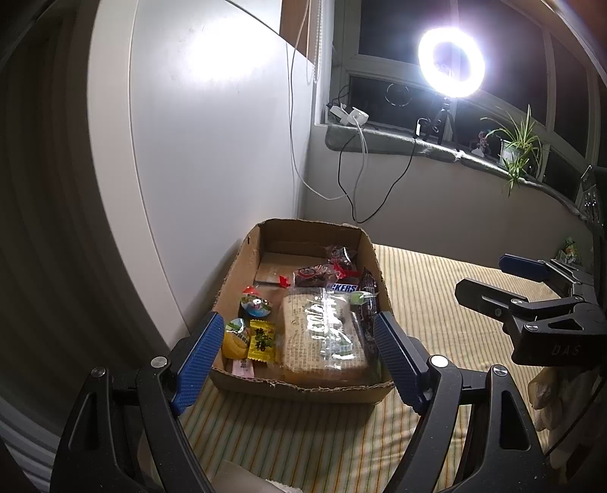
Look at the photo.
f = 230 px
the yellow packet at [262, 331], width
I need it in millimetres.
24 mm.
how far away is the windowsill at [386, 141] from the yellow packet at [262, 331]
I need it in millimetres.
624 mm.
